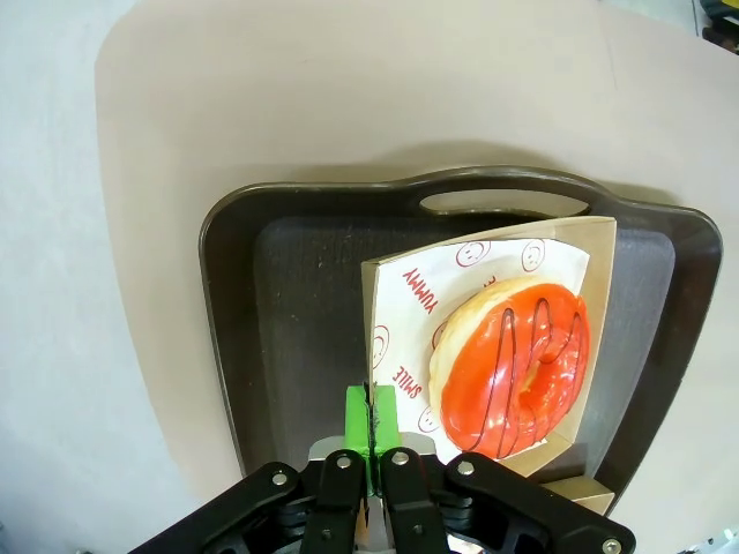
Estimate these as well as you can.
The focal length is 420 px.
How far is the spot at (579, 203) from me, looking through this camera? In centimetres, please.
18.6cm

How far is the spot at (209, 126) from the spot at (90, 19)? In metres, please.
0.106m

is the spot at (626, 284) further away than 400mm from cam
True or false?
false

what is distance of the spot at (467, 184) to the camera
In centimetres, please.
16.6cm

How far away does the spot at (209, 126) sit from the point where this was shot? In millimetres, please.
187mm

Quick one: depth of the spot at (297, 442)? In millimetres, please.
260mm

